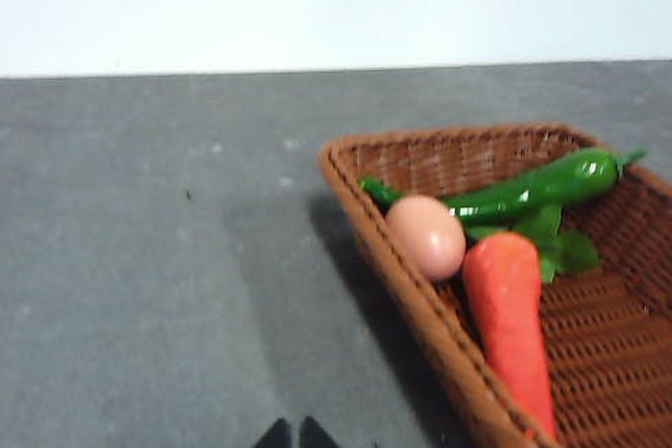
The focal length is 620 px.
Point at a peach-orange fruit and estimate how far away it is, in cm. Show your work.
Pixel: (423, 237)
Edge pixels: (399, 200), (458, 268)
Span in the image = √((458 − 399)² + (268 − 200)²) = 90 px
True span ≈ 5.4 cm
Distance = focal length × true span ÷ span in the image = 620 × 5.4 ÷ 90 = 37.2 cm
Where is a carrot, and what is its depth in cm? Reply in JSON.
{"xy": [513, 323], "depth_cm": 30.1}
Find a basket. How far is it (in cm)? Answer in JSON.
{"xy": [451, 353], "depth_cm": 25.1}
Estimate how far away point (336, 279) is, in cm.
40.1
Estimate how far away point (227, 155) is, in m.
0.55
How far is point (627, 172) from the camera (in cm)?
39.9
